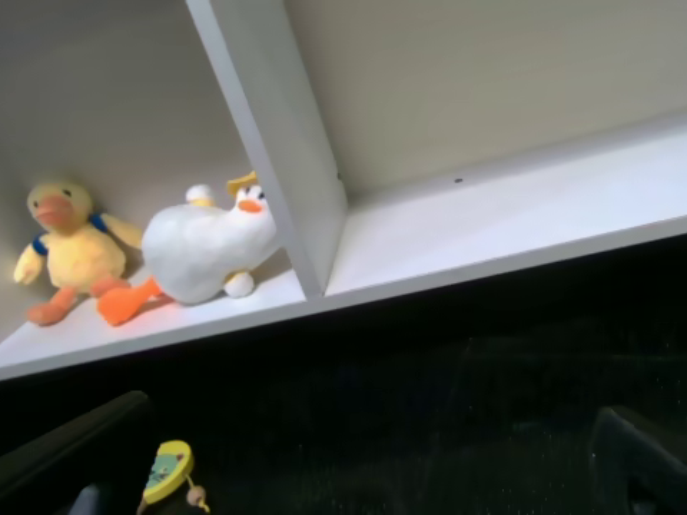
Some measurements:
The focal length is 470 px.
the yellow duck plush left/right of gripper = Left
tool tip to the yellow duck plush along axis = 11.9 inches
